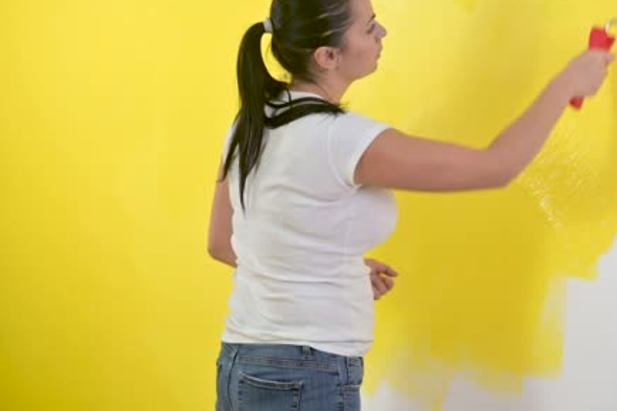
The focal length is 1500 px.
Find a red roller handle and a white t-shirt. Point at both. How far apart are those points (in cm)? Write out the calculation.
Red roller handle: pixel (597, 44), depth ~ 257.3 cm
White t-shirt: pixel (307, 238), depth ~ 249.0 cm
Difference in the image plane ~ 59.2 cm
Depth difference = 257.3 - 249.0 = 8.3 cm
Total distance = sqrt(difference in the image plane**2 + depth difference**2) = sqrt(59.2**2 + 8.3**2) = 59.8 cm
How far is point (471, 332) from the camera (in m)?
2.863
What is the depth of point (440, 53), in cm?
286.9
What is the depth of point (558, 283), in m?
2.748
